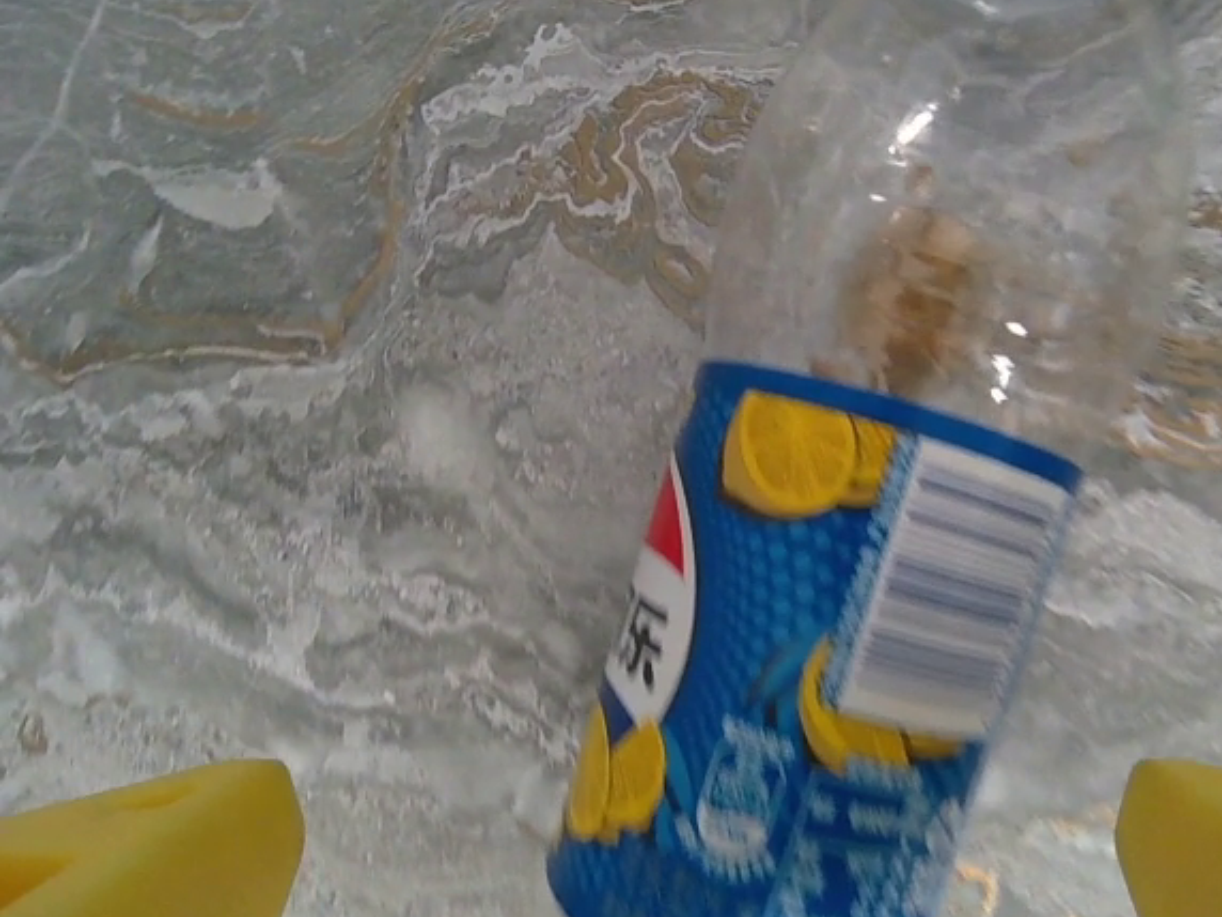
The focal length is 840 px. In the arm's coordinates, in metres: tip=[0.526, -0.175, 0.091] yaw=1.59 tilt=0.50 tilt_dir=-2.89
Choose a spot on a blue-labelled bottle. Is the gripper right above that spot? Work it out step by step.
Blue-labelled bottle: pixel (956, 212)
Spot straight below the gripper: (712, 790)
Gap right in the picture ≈ 0.039 m
Gap up in the picture ≈ 0.088 m
Picture right, in the arm's axes = (cos(yaw), sin(yaw)) = (cos(1.59), sin(1.59)) = (-0.019, 1.000)
Picture up, in the arm's axes = (-sin(yaw), cos(yaw)) = (-1.000, -0.019)
Move = gap right · picture right + gap up · picture up = 0.039 · (-0.019, 1.000) + 0.088 · (-1.000, -0.019) = (-0.089, 0.037) m
Target = tip + move = (0.526, -0.175) + (-0.089, 0.037) = (0.437, -0.138) m
Length of the move = √((-0.089)² + 0.037²) = 0.096 m
Lined up (within 0.02 m)? 0.096 ≥ 0.02, so no
